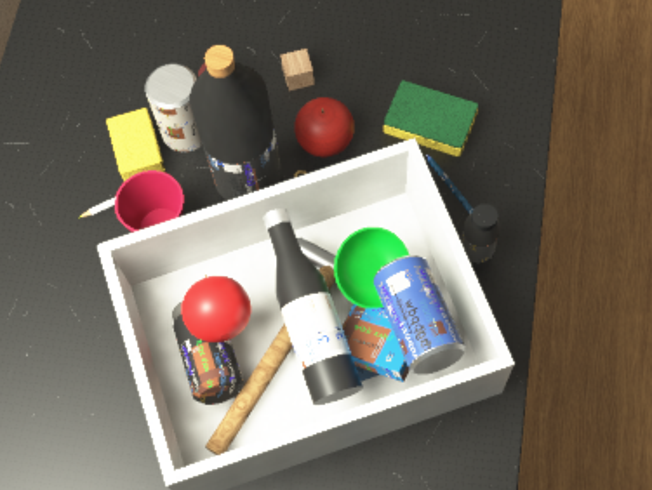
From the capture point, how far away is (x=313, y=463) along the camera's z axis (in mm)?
1234

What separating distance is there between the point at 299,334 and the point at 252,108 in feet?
0.845

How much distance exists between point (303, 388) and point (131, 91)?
49.3 centimetres

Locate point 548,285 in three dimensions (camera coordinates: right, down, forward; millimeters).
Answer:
(448, 83, 2128)

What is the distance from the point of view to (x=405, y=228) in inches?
52.99

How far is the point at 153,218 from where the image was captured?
136.6cm

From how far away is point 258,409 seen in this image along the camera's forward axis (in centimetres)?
126.0

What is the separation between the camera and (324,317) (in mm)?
1180

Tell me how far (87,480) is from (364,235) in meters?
0.442

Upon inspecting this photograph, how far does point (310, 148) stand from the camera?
135.4 cm

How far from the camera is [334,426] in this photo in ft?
3.705

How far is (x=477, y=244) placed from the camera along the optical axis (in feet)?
4.129

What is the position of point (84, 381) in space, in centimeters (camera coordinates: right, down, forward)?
(-30.1, 17.0, 128.6)

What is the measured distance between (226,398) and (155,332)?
13.8cm

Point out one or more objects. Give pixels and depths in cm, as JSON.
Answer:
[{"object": "jar", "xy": [207, 365], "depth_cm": 120.7}, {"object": "cube", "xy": [298, 70], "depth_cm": 140.8}, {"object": "bottle", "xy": [480, 235], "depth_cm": 124.5}]
